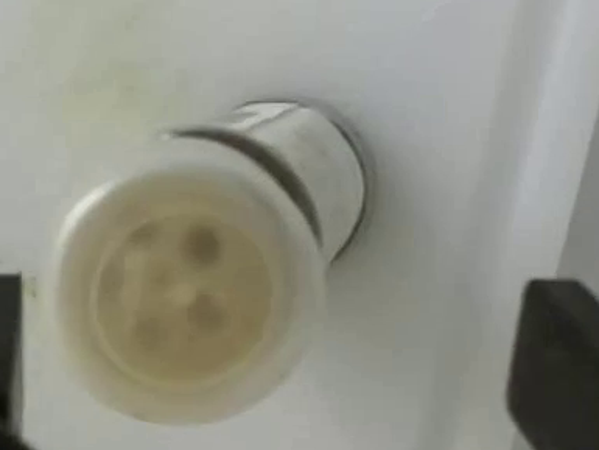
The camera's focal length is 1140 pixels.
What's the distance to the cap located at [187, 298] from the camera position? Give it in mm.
177
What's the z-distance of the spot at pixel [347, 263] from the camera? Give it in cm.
29.0
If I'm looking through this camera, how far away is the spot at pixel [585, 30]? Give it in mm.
271
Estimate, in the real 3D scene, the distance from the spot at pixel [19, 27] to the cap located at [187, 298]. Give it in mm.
149
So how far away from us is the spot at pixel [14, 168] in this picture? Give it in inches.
12.0
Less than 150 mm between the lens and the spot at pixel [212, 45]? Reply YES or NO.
NO
